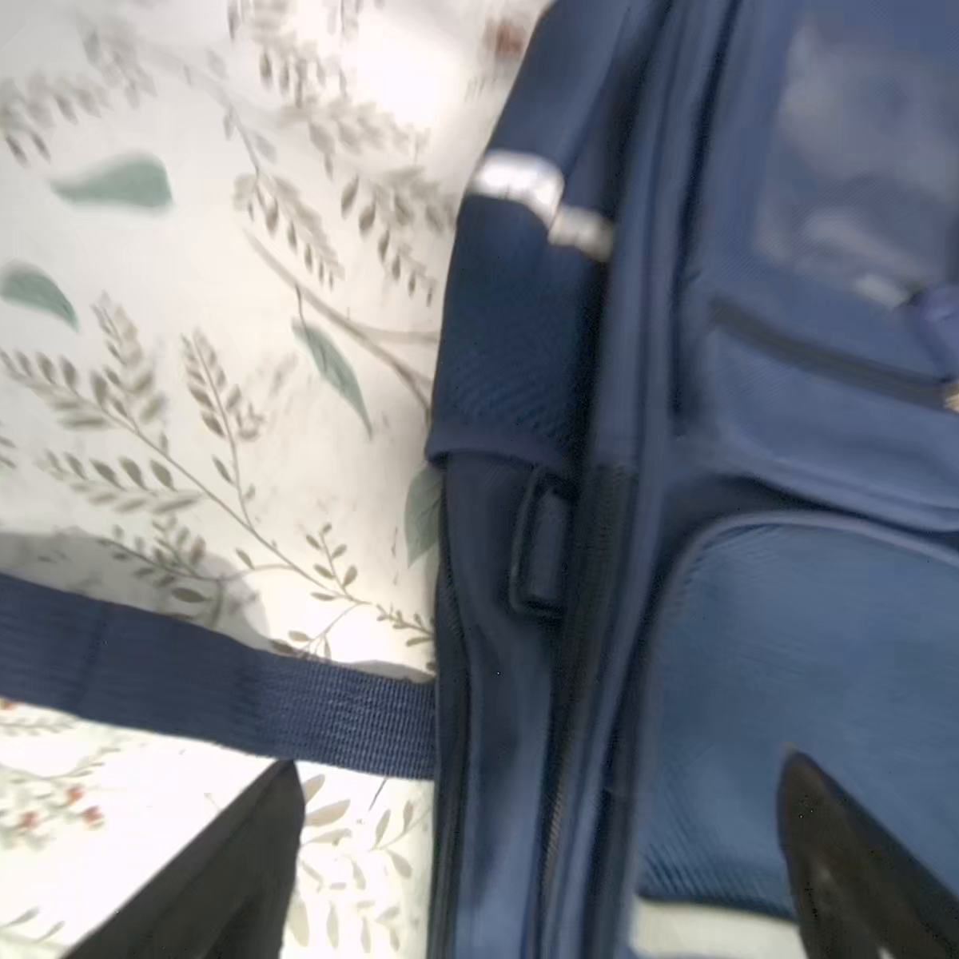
| gripper lateral delta to the navy strap at pixel (85, 657) | 0.108 m to the left |
| forward reach from fingertips to the navy strap at pixel (85, 657) | 0.035 m |
